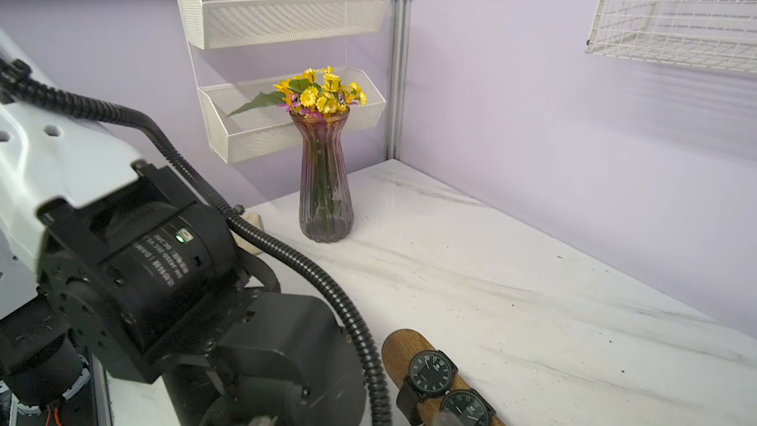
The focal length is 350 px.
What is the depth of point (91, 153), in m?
0.176
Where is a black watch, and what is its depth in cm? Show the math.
Pixel: (430, 366)
Edges: (400, 410), (445, 355)
Size in pixels = sqrt((445 - 400)**2 + (410 - 355)**2) = 71 px
Actual size ~ 6.4 cm
Distance from the camera = focal length * actual size / size in pixels = 350 * 6.4 / 71 = 31.5 cm
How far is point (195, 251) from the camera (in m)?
0.186
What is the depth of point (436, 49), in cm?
77.7
